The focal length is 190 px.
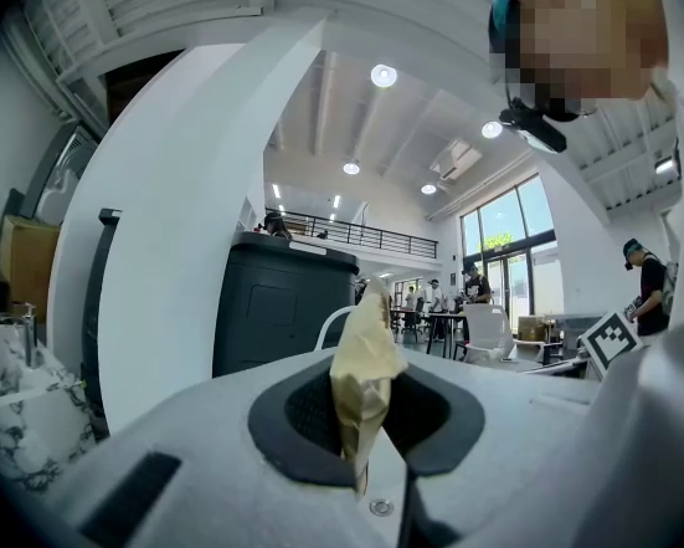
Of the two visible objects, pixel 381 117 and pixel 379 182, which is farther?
pixel 379 182

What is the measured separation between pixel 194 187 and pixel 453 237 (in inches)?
276.86

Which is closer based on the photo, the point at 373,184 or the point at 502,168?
the point at 502,168

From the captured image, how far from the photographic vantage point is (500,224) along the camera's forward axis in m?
4.323

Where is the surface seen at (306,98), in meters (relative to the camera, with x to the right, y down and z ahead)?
(-1.058, -4.531, 3.689)

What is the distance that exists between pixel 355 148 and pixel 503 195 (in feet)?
15.849

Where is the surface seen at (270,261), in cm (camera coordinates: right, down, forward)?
(-24.9, -4.0, 63.1)

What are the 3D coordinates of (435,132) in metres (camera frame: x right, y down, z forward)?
(2.480, -3.817, 3.862)

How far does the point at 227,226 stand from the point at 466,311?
157.4 cm

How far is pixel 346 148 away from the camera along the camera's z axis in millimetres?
5152

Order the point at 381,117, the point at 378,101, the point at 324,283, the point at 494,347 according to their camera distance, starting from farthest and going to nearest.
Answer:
the point at 381,117 → the point at 378,101 → the point at 494,347 → the point at 324,283

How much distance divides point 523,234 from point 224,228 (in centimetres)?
612.5

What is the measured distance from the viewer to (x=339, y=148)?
17.101 feet

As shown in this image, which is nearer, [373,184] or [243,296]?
[243,296]

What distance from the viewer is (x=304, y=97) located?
365.6 centimetres

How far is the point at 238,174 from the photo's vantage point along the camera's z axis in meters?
0.485

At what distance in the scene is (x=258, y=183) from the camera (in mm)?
2611

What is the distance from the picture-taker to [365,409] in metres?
0.075

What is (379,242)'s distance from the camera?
609.3cm

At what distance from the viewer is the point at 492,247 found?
15.144 ft

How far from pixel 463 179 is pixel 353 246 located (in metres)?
4.217

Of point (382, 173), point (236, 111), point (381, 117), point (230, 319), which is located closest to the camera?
point (236, 111)

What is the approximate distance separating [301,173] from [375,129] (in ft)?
8.642
